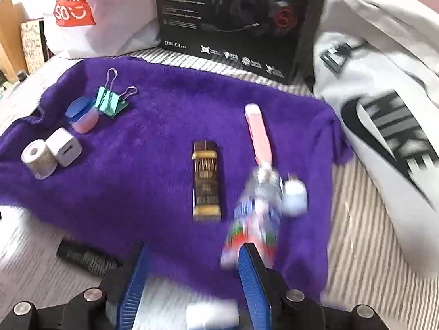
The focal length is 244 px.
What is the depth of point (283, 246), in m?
0.189
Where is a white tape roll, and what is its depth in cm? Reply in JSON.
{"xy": [38, 158], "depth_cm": 21.0}
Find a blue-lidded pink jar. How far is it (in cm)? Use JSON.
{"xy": [81, 115], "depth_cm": 23.7}
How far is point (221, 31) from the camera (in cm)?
28.2
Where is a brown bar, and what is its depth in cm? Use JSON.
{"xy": [207, 186], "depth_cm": 20.8}
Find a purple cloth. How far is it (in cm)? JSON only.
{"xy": [157, 139], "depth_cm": 25.0}
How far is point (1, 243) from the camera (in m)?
0.197
